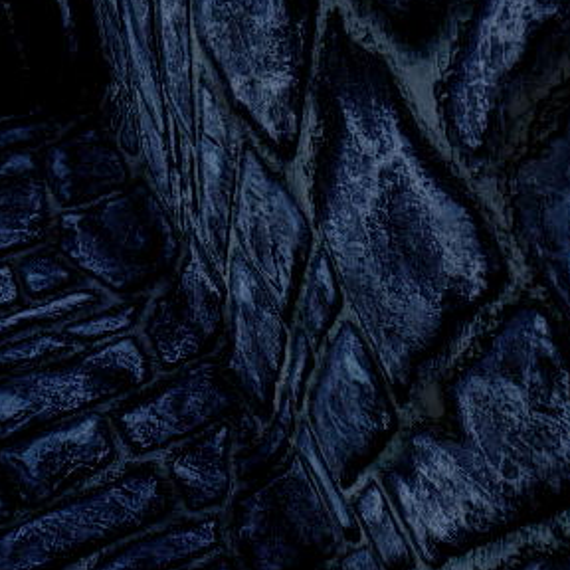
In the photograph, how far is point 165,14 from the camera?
2815mm

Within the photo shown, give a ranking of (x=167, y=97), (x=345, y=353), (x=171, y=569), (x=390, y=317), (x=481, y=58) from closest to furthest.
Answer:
(x=481, y=58), (x=390, y=317), (x=345, y=353), (x=167, y=97), (x=171, y=569)

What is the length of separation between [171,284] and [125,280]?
34 cm

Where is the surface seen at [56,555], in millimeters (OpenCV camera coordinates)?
(-1233, 1505, 3747)

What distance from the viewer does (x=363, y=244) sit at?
1.76 meters

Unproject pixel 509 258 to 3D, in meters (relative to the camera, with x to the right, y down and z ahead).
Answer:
(0.43, -0.05, 1.16)

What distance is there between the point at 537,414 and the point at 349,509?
179 cm

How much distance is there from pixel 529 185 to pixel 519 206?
0.05m

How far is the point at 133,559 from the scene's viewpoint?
12.3ft

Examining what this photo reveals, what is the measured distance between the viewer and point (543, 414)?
1.23 metres

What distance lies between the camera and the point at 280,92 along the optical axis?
194cm

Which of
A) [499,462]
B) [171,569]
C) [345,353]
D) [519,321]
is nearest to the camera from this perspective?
[519,321]

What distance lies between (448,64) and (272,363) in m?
2.27

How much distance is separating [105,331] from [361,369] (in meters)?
2.71

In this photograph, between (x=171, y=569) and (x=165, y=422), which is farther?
(x=165, y=422)

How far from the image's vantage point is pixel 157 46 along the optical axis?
3138 mm

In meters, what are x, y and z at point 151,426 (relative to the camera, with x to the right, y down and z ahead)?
(-0.80, 0.89, 4.13)

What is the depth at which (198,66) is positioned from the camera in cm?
262

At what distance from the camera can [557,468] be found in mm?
1246

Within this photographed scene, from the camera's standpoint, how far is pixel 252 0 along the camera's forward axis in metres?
1.89

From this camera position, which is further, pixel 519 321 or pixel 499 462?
pixel 499 462

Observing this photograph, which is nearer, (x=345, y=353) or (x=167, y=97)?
(x=345, y=353)

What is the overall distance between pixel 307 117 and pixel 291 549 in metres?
2.80
